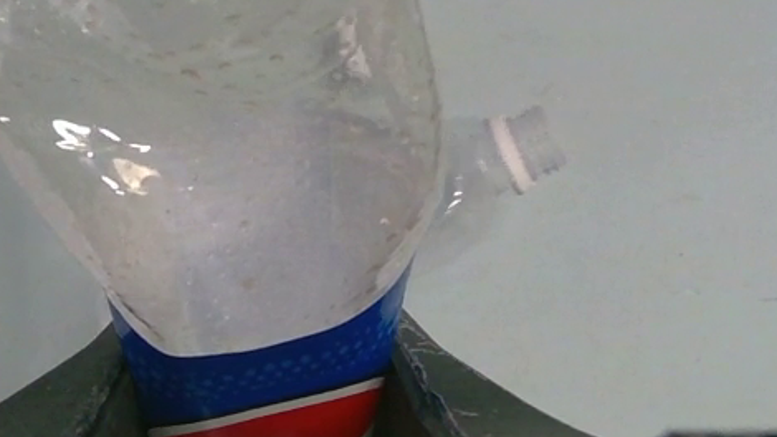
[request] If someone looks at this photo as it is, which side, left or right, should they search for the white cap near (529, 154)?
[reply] right
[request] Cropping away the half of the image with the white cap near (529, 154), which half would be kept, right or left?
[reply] left
